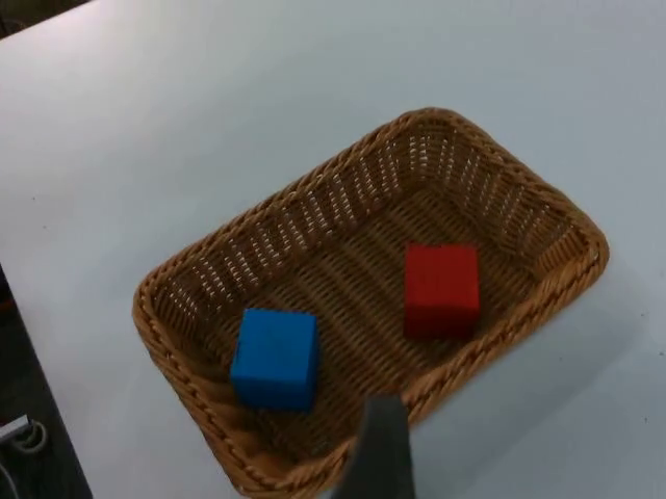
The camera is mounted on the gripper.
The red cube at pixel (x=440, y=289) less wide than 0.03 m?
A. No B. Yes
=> A
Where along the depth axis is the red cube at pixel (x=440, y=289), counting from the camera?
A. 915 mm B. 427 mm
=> B
